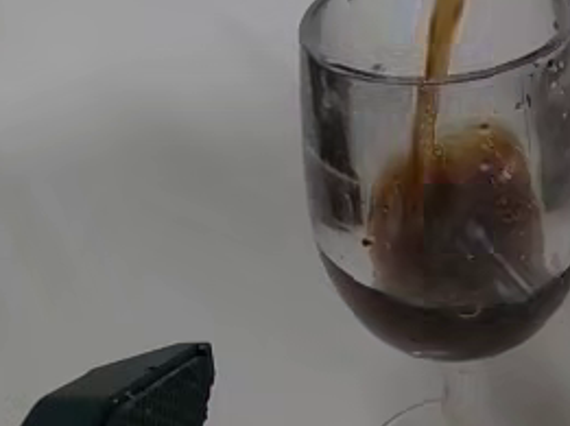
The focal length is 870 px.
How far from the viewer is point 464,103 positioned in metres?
0.161

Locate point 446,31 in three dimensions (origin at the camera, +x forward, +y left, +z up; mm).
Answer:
(200, -38, 42)

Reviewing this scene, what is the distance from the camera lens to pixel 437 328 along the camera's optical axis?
18.3 cm

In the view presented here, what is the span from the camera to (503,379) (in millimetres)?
311

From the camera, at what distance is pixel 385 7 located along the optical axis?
199mm

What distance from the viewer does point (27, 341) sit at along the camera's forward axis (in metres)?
0.354

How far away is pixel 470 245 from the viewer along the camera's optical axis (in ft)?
0.570

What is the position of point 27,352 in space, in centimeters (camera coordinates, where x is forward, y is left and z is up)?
(35.0, 9.9, -5.5)

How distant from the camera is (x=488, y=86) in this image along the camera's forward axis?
0.159m

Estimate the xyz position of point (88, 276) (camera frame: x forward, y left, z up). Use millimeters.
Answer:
(379, 81, -28)

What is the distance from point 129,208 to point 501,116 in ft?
0.889

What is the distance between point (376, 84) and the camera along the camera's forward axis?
163 millimetres

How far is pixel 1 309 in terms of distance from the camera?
370 millimetres

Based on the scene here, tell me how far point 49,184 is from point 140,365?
1.156 feet
